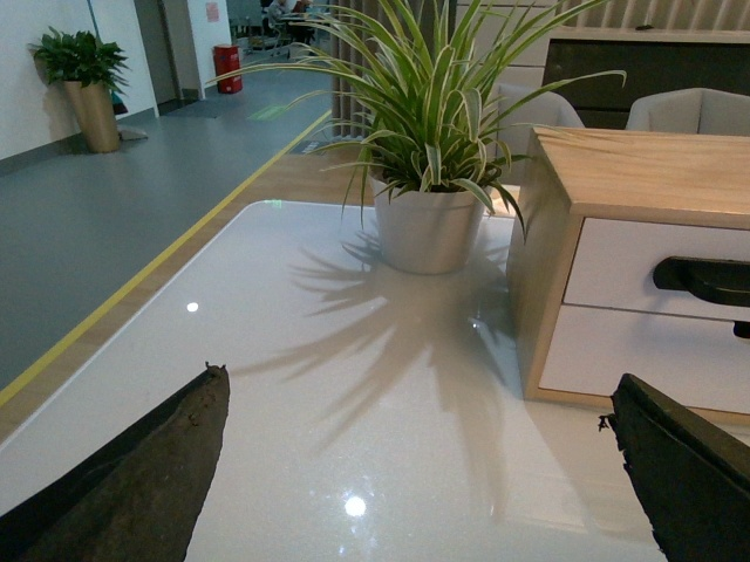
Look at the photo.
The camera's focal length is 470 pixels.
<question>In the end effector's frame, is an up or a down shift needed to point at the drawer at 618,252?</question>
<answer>Down</answer>
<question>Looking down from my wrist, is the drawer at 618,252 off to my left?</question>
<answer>No</answer>
